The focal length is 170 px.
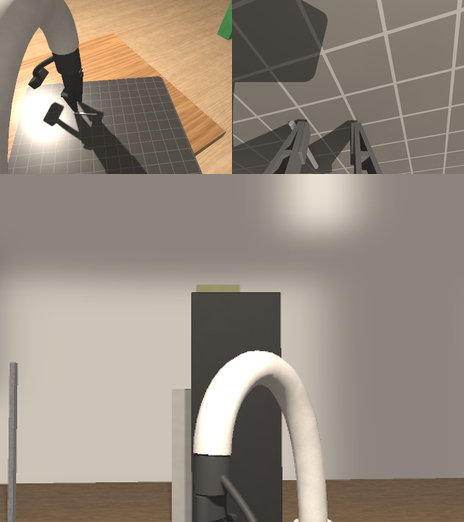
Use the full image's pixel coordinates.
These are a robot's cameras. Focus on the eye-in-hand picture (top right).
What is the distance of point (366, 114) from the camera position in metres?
0.11

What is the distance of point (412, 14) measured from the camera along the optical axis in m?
0.07

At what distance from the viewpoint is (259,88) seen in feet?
0.32

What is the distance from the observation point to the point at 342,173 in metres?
0.17

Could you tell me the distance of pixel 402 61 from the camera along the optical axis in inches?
3.40

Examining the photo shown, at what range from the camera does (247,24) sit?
0.242 ft

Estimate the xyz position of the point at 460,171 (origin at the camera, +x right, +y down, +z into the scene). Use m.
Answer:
(0.114, 0.086, 0.171)

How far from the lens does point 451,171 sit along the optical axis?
17.1 cm

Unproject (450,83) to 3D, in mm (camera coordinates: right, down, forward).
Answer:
(58, -2, 96)

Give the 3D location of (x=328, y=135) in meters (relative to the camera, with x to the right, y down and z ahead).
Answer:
(-0.014, 0.037, 0.128)

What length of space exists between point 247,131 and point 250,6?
0.306ft

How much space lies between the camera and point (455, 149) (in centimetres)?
14.3

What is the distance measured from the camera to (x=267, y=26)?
0.07 m
